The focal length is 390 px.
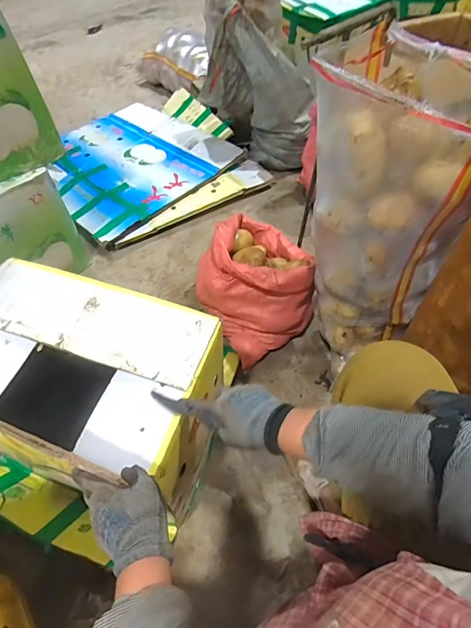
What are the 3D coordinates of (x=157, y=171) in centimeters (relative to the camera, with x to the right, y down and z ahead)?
(-29.3, -53.5, 147.6)

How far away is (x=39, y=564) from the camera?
763mm

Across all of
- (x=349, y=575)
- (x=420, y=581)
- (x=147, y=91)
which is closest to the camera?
(x=420, y=581)

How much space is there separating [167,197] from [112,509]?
1156 mm

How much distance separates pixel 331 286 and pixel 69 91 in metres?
1.94

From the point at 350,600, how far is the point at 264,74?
1.36 m

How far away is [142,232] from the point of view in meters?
1.35

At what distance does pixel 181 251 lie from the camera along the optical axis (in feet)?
4.27

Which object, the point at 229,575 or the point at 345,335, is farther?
the point at 345,335

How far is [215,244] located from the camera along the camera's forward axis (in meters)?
0.92

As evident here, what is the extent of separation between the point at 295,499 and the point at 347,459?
49.5 cm

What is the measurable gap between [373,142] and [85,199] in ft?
3.64

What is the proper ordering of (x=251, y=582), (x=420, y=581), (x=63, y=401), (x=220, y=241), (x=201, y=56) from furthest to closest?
(x=201, y=56), (x=220, y=241), (x=251, y=582), (x=63, y=401), (x=420, y=581)

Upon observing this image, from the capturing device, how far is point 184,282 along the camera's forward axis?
121.9cm

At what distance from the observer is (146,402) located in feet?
2.01

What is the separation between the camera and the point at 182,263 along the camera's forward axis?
1271 millimetres

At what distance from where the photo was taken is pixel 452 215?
2.009 ft

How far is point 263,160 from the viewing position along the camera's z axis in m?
1.50

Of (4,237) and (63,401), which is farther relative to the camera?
(4,237)

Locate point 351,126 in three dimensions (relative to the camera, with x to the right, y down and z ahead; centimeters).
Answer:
(17.4, -28.0, 58.8)

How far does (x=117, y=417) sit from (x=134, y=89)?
6.508 feet

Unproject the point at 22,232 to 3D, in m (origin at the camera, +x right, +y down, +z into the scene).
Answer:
(-0.550, -0.209, 1.013)

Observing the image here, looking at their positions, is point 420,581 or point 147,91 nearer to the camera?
point 420,581
